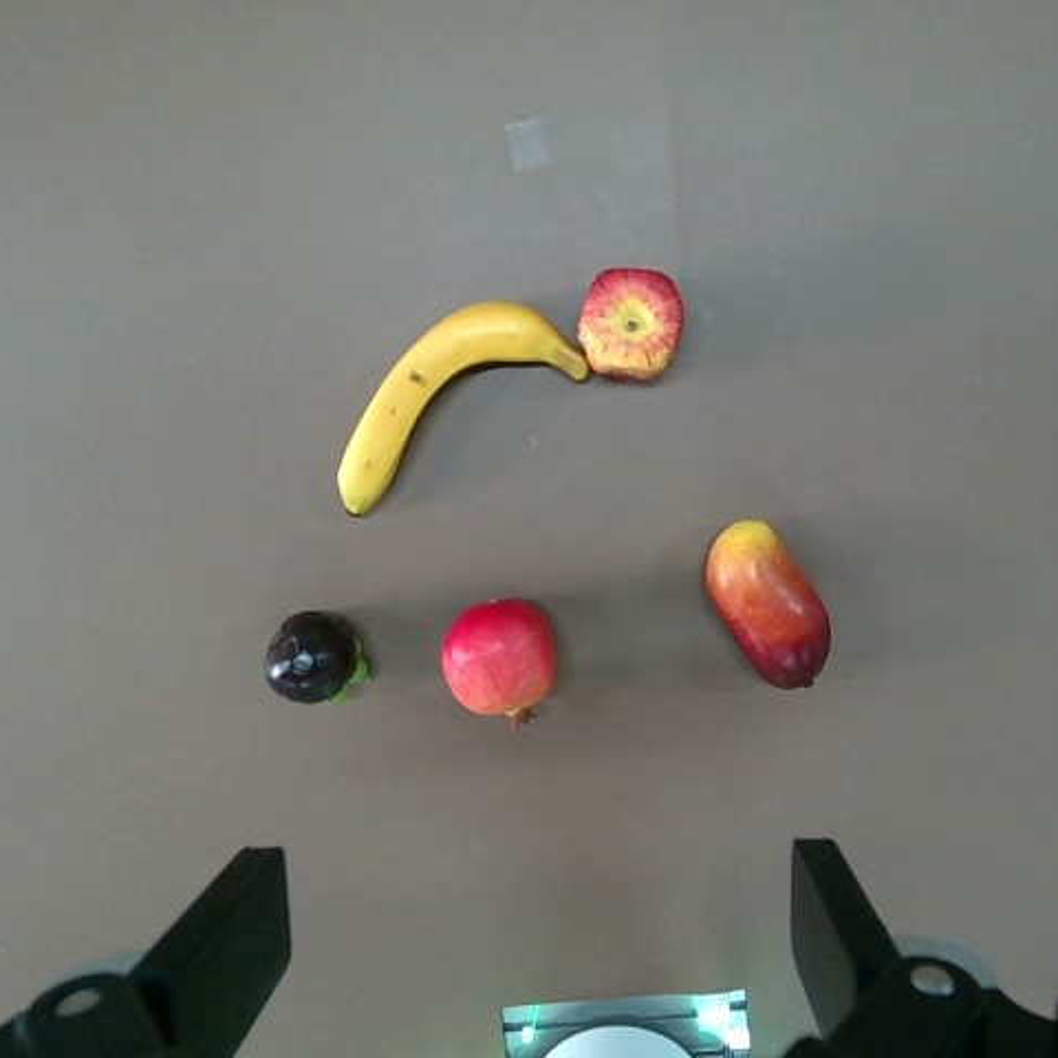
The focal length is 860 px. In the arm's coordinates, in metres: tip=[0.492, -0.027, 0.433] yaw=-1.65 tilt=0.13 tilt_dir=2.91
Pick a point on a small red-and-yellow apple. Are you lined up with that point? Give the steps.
Small red-and-yellow apple: pixel (629, 325)
Spot straight below the gripper: (597, 491)
Error right in the picture ≈ 0.022 m
Error up in the picture ≈ 0.110 m
Picture right, in the arm's axes = (cos(yaw), sin(yaw)) = (cos(-1.65), sin(-1.65)) = (-0.079, -0.997)
Picture up, in the arm's axes = (-sin(yaw), cos(yaw)) = (0.997, -0.079)
Move = error right · picture right + error up · picture up = 0.022 · (-0.079, -0.997) + 0.110 · (0.997, -0.079) = (0.108, -0.031) m
Target = tip + move = (0.492, -0.027) + (0.108, -0.031) = (0.600, -0.058) m
Length of the move = √(0.108² + (-0.031)²) = 0.112 m
Lined up (within 0.02 m)? 0.112 ≥ 0.02, so no
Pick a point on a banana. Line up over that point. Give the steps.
Banana: pixel (488, 331)
Spot straight below the gripper: (597, 491)
Error right in the picture ≈ -0.066 m
Error up in the picture ≈ 0.108 m
Picture right, in the arm's axes = (cos(yaw), sin(yaw)) = (cos(-1.65), sin(-1.65)) = (-0.079, -0.997)
Picture up, in the arm's axes = (-sin(yaw), cos(yaw)) = (0.997, -0.079)
Move = error right · picture right + error up · picture up = -0.066 · (-0.079, -0.997) + 0.108 · (0.997, -0.079) = (0.113, 0.057) m
Target = tip + move = (0.492, -0.027) + (0.113, 0.057) = (0.605, 0.030) m
Length of the move = √(0.113² + 0.057²) = 0.127 m
Already lined up (within 0.02 m)? 0.127 ≥ 0.02, so no
